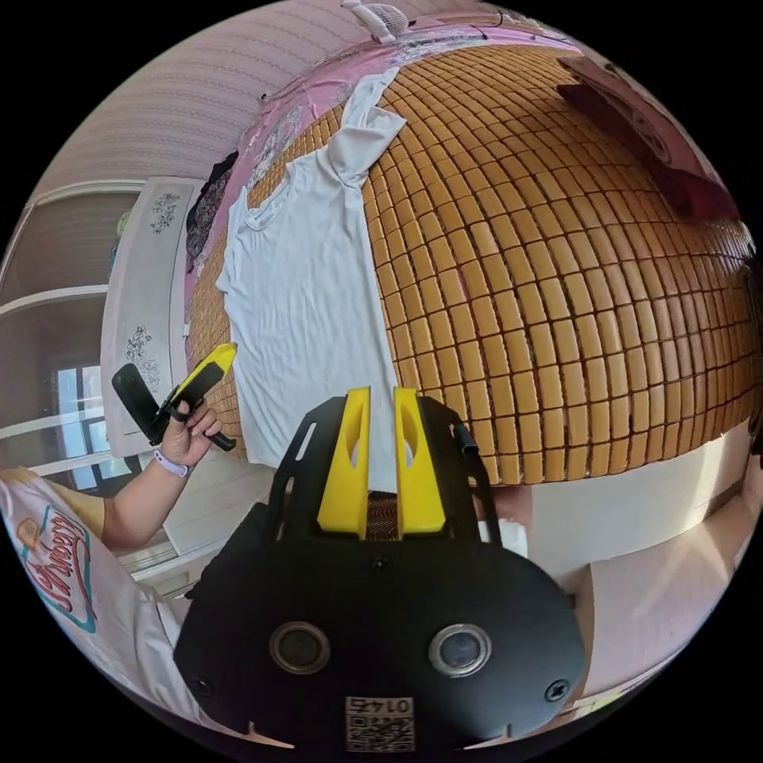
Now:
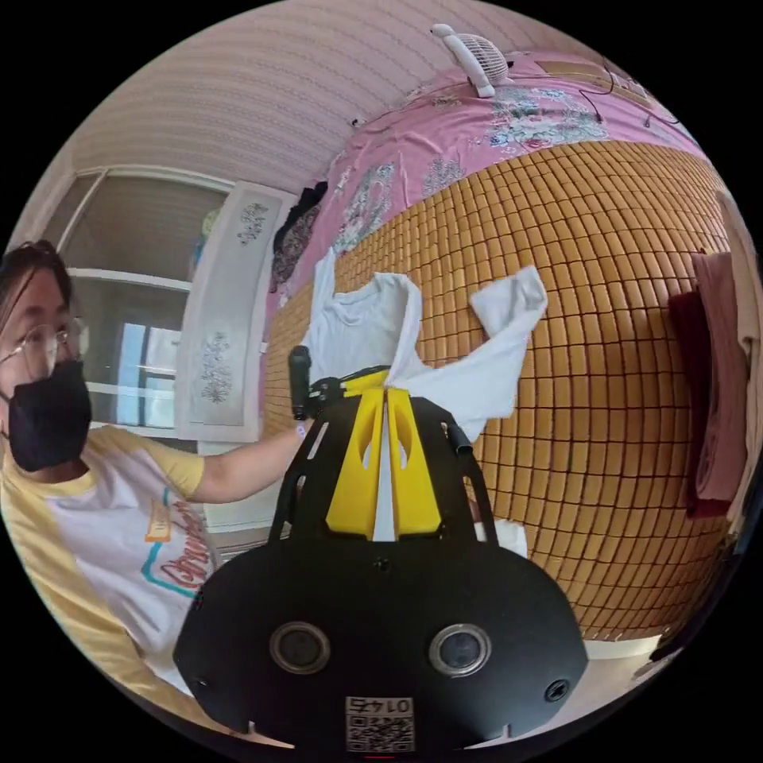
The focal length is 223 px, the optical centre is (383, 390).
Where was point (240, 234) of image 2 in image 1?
[153, 224]
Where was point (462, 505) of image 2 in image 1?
on the gripper
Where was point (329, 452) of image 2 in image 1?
on the gripper
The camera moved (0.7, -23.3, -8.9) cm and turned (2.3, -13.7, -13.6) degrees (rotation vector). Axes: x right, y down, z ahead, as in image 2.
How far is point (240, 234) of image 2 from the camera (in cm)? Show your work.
Same point in image 1: (153, 224)
Lens distortion: too large to triangulate
Depth ≈ 105.8 cm
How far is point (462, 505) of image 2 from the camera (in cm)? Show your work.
Same point in image 1: it moves with the camera, so can't triangulate
Depth ≈ 6.2 cm
